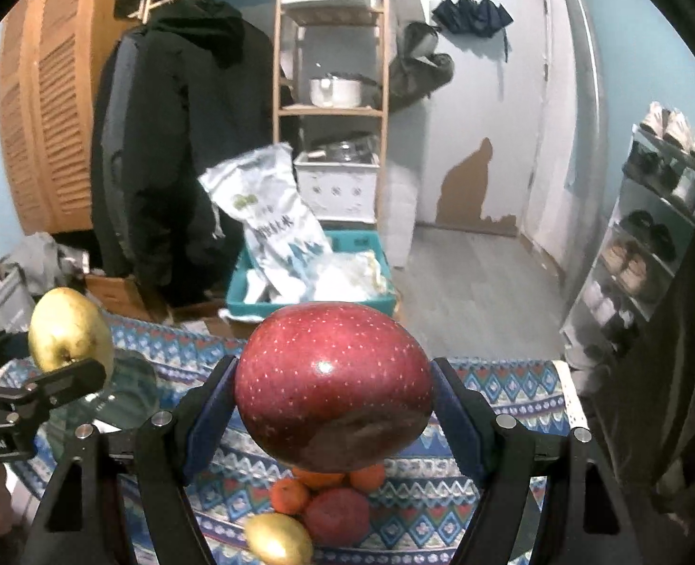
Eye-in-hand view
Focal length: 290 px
the spot at pixel (x=258, y=184) compared to the spot at pixel (x=566, y=261), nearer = the spot at pixel (x=258, y=184)
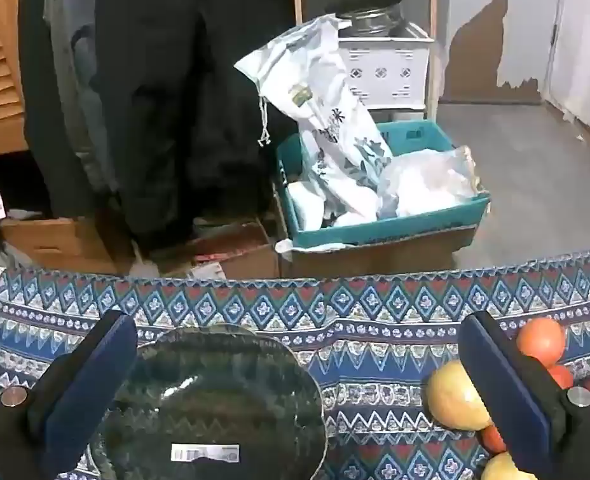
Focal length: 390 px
the spot at pixel (x=482, y=194) compared to the spot at pixel (x=212, y=174), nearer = the spot at pixel (x=482, y=194)
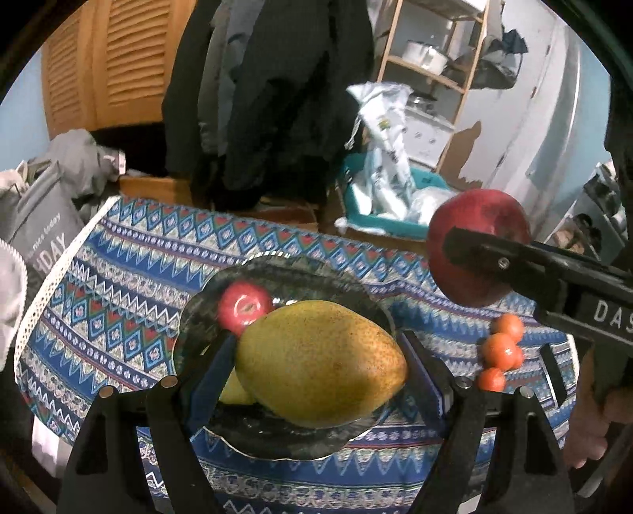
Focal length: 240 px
the spot at pixel (x=230, y=315) compared to the spot at pixel (x=265, y=378), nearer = the spot at pixel (x=265, y=378)
